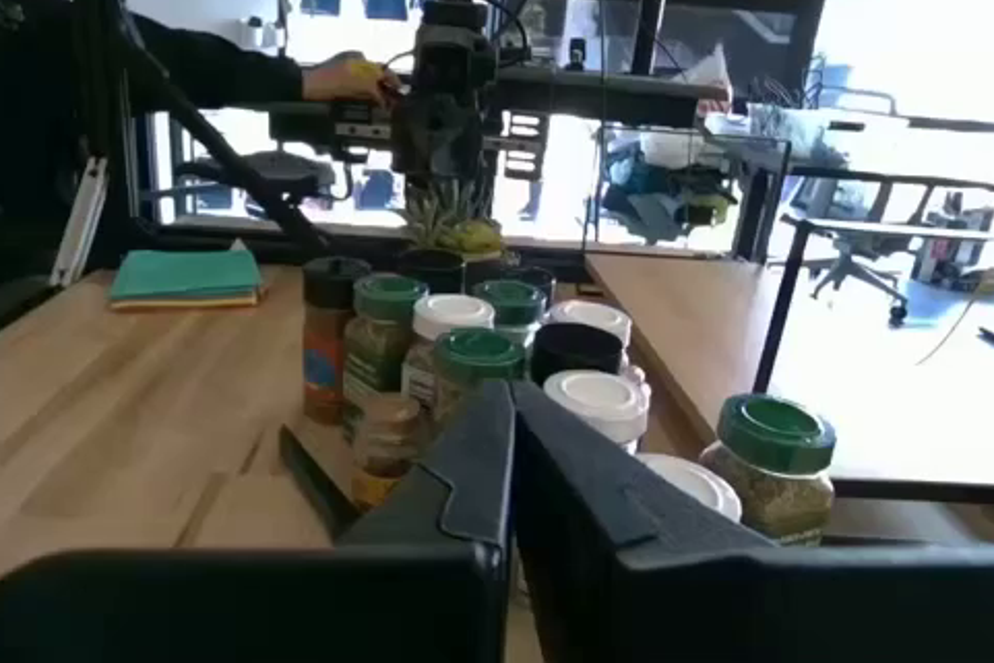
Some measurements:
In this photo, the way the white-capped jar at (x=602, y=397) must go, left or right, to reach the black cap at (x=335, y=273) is left.
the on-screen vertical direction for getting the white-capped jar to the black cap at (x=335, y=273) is up
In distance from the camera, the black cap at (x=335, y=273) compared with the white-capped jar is farther.
